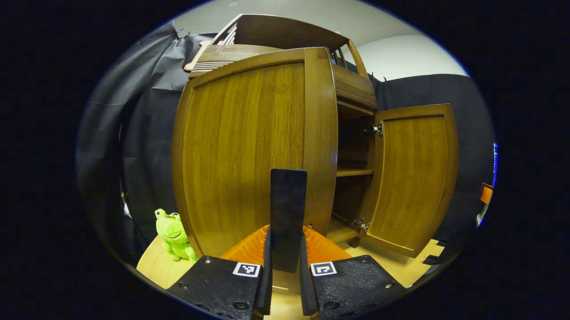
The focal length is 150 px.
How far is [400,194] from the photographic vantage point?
30.6 cm

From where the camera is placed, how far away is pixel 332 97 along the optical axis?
146 mm

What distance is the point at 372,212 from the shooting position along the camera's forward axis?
0.39 m

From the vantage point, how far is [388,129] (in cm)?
35.0

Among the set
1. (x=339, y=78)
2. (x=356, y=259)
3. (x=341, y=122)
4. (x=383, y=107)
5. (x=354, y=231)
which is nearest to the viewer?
(x=356, y=259)

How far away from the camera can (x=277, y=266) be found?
0.11 m

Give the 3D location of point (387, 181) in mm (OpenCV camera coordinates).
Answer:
(322, 69, 360)

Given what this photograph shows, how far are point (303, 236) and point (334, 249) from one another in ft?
0.12

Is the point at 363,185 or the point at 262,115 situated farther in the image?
the point at 363,185

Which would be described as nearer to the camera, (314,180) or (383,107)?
(314,180)

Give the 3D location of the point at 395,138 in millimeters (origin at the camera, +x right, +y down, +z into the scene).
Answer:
(334, -81, 327)

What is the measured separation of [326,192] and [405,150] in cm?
34.0

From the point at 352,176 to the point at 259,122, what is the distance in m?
0.49

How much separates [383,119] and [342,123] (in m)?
0.22

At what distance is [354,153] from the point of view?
514mm

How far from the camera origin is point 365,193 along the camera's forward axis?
1.460 ft

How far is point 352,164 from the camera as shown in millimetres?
526

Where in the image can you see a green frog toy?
(172, 233)
